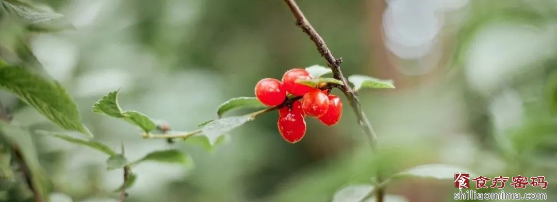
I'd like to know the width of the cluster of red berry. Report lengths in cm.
2.9
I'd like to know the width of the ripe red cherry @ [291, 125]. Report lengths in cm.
0.9
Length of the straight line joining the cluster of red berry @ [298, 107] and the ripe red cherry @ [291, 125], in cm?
0.7
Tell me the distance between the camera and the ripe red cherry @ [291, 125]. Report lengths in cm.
22.9
